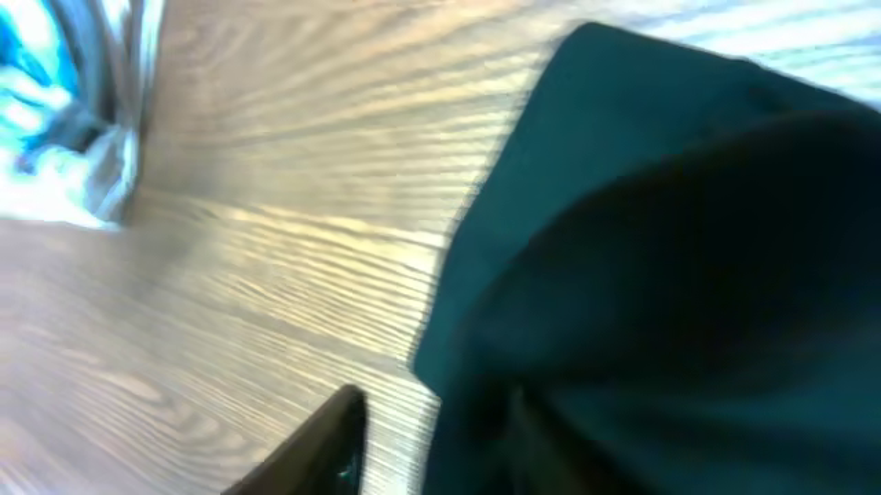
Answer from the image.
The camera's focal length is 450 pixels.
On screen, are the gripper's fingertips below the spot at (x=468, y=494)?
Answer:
no
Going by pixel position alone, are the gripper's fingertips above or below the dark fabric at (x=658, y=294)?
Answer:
below
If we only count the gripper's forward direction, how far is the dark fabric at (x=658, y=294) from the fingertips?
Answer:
7.4 cm
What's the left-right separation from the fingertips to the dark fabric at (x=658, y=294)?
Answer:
8.4 cm right
